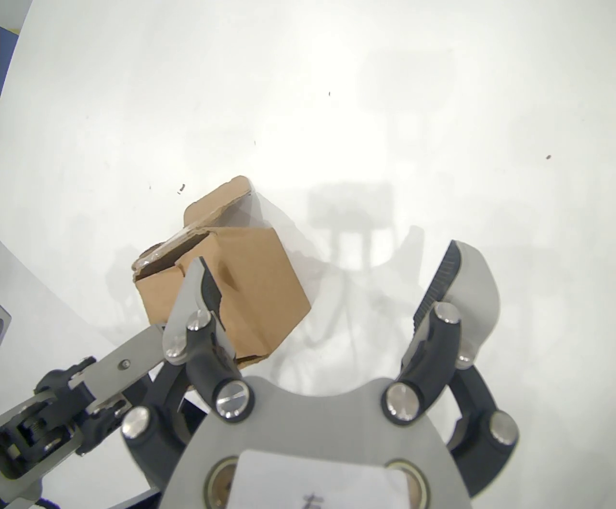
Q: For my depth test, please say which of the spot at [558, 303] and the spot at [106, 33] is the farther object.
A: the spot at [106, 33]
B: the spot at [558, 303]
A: A
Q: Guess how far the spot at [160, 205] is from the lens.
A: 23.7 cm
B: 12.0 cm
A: A
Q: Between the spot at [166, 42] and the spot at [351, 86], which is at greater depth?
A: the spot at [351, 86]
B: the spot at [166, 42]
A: B
